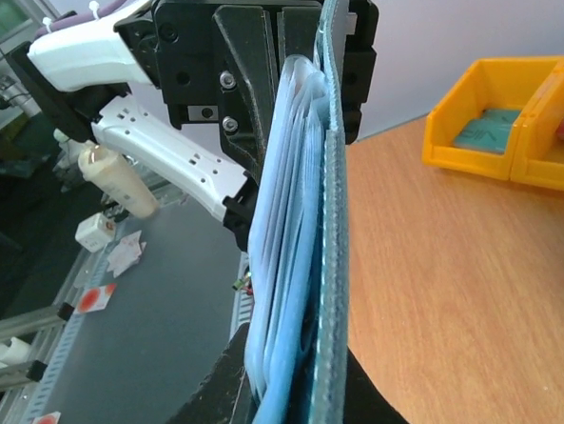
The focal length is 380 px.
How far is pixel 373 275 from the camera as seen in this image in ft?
1.571

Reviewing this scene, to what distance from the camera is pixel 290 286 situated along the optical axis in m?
0.067

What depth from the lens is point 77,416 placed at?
21.35 inches

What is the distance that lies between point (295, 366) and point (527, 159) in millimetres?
473

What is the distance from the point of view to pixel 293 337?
63 millimetres

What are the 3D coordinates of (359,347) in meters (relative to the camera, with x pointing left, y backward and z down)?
(-0.089, -0.424, 0.153)

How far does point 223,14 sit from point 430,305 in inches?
15.01

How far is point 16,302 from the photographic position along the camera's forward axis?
9.453ft

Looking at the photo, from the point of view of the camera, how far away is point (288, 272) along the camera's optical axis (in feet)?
0.225

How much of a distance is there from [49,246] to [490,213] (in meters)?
3.629

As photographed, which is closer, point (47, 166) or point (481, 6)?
point (481, 6)

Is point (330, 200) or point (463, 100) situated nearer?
point (330, 200)

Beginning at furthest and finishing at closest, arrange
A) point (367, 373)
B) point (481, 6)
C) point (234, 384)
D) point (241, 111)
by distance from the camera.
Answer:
point (481, 6), point (367, 373), point (241, 111), point (234, 384)

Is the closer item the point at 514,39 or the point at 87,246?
the point at 514,39

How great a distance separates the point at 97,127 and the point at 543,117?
0.533m

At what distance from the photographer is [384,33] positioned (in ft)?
2.076

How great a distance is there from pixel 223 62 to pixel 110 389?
1.845 feet

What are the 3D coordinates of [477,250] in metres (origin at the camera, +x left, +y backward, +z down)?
(-0.230, -0.435, 0.045)

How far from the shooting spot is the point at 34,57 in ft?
1.263

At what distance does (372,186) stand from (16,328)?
744 millimetres

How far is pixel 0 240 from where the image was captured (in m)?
3.536

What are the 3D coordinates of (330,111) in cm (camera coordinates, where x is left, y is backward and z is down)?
(-1.1, -8.7, -2.3)

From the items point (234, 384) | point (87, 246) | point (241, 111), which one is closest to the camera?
point (234, 384)
